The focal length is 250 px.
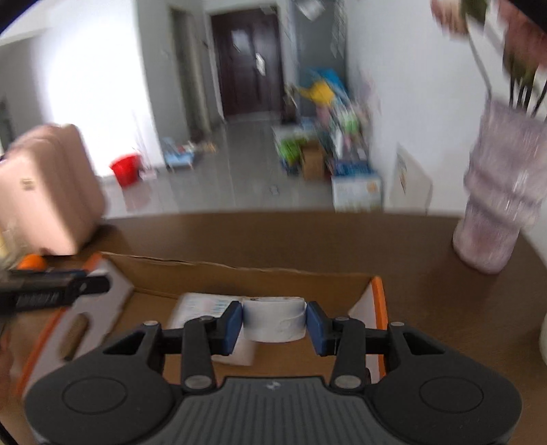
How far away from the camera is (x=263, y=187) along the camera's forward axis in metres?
2.106

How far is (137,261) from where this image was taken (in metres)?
0.272

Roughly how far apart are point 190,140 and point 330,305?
137.80 inches

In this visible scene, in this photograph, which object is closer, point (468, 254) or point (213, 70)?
point (468, 254)

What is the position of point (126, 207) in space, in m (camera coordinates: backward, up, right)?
(-2.120, 0.376, -1.418)

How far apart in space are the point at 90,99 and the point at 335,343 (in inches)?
126.20

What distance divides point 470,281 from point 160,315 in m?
0.422

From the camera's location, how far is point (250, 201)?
1945 mm

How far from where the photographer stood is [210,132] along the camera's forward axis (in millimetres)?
3607

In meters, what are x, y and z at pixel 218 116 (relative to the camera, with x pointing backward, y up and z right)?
(-3.983, 2.291, -0.988)

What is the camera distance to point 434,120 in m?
0.743

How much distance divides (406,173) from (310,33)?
2020 mm

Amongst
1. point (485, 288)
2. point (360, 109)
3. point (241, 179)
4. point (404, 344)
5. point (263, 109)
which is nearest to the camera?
point (404, 344)

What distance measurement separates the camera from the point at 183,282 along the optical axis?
0.908ft

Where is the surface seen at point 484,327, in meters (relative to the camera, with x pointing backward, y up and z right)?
(-0.225, -0.101, 0.262)

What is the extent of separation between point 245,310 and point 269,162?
253.3cm

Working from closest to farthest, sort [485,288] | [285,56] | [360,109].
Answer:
[485,288]
[360,109]
[285,56]

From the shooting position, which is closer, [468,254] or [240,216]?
[468,254]

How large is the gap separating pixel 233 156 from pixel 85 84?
202.9 centimetres

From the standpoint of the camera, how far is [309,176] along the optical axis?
2.063 meters

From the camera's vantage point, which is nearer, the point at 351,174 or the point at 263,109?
the point at 351,174

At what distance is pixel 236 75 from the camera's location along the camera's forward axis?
359.4 centimetres

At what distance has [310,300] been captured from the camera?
252mm
